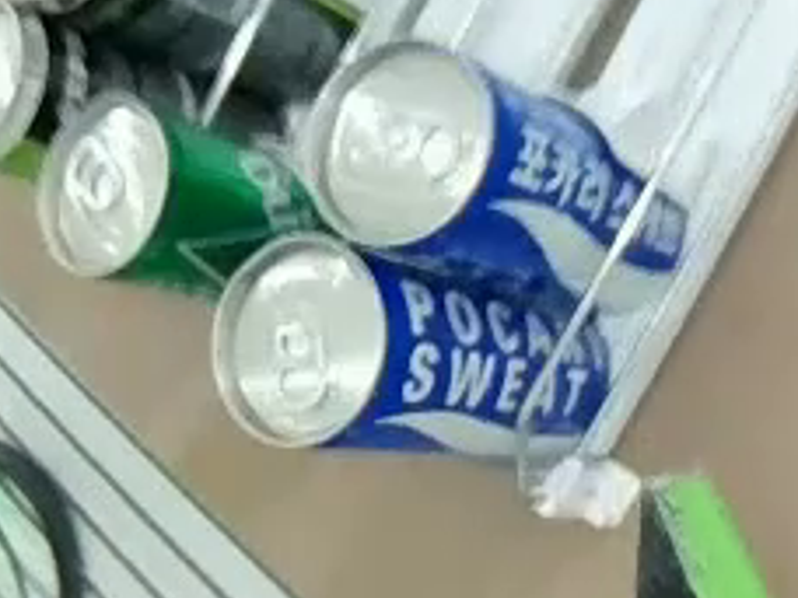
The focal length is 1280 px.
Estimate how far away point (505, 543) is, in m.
0.417
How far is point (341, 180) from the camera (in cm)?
30.6
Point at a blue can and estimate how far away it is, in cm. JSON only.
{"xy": [341, 344], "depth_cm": 29.7}
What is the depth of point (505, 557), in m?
0.417
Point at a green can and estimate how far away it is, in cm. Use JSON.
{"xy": [152, 201], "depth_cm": 34.1}
